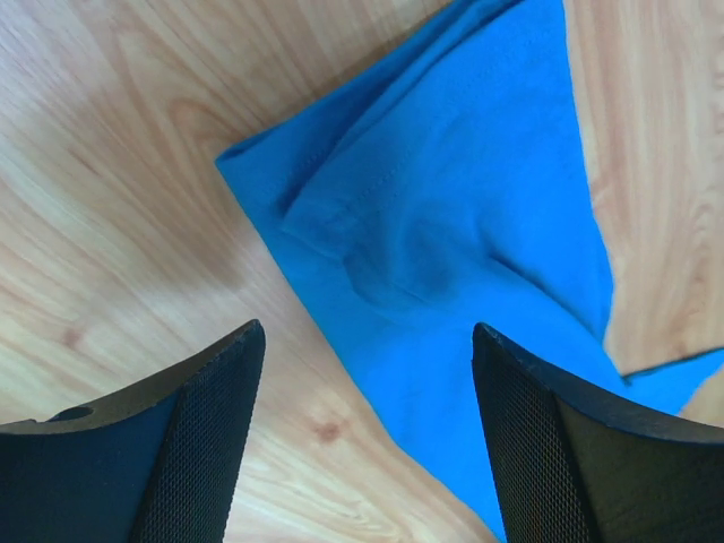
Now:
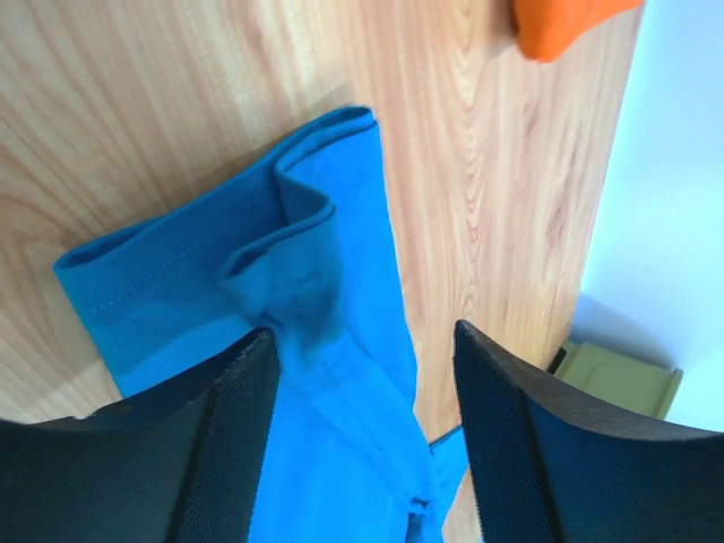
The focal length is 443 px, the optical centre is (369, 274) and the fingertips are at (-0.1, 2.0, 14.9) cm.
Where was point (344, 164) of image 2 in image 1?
[515, 36]
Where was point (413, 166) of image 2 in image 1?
[625, 32]
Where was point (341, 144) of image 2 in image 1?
[509, 15]
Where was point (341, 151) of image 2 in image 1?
[509, 24]
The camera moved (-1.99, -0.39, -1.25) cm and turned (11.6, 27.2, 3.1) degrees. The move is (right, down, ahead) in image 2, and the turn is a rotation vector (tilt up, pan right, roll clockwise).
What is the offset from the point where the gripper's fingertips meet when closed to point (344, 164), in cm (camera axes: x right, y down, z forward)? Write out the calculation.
In image 1: (515, 36)
Lens distortion: small
Corrected for the turn = (515, 36) rotated by (-11.6, -27.2, -3.1) degrees = (286, 147)
Shift in x = 286 - 344 = -58 px
Pixels from centre = 286 - 369 = -83 px
Depth = (focal length * move right - pixels from centre * move ahead) / shift = (443 * (-1.99) - (-83) * (-1.25)) / (-58) = (-881.57 - 103.75) / (-58) = -985.32 / (-58) = 17.0 cm
Right of the camera = (x - centre x) * depth / focal length = (344 - 369) * 17.0 / 443 = -1.0 cm
Down from the camera = (y - centre y) * depth / focal length = (164 - 274) * 17.0 / 443 = -4.2 cm
From the fingertips = (right, down, depth) - fingertips = (-1.0, -4.2, 17.0) - (-0.1, 2.0, 14.9) = (-0.9, -6.2, 2.1) cm
Between the fingers? no
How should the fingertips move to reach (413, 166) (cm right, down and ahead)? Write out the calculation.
In image 1: (625, 32)
Lens distortion: small
Corrected for the turn = (625, 32) rotated by (-11.6, -27.2, -3.1) degrees = (373, 155)
Shift in x = 373 - 413 = -40 px
Pixels from centre = 373 - 369 = 4 px
Depth = (focal length * move right - pixels from centre * move ahead) / shift = (443 * (-1.99) - 4 * (-1.25)) / (-40) = (-881.57 - (-5)) / (-40) = -876.57 / (-40) = 21.9 cm
Right of the camera = (x - centre x) * depth / focal length = (413 - 369) * 21.9 / 443 = 2.2 cm
Down from the camera = (y - centre y) * depth / focal length = (166 - 274) * 21.9 / 443 = -5.3 cm
From the fingertips = (right, down, depth) - fingertips = (2.2, -5.3, 21.9) - (-0.1, 2.0, 14.9) = (2.3, -7.3, 7.0) cm
Between the fingers? no
